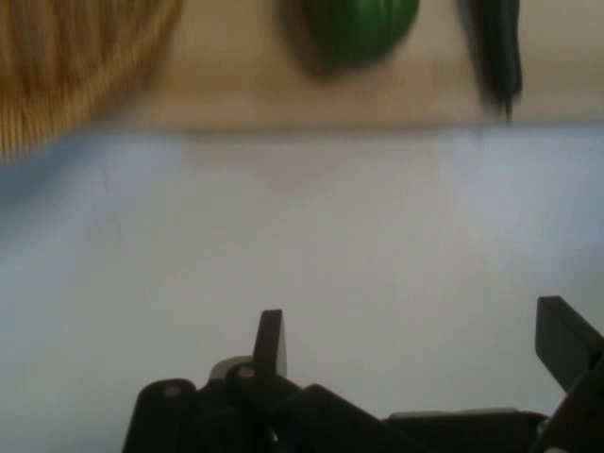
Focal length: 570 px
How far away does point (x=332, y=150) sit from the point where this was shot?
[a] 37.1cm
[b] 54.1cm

[a]

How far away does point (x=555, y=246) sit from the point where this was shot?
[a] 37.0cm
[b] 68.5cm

[a]

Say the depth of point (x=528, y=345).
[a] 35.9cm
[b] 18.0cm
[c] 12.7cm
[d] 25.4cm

[a]

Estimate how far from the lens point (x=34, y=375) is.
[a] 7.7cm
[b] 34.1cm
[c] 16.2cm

[b]

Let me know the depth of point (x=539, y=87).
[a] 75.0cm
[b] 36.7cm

[b]

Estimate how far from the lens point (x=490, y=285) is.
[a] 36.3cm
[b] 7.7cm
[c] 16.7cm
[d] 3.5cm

[a]

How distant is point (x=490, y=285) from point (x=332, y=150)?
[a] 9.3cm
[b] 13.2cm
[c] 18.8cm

[b]

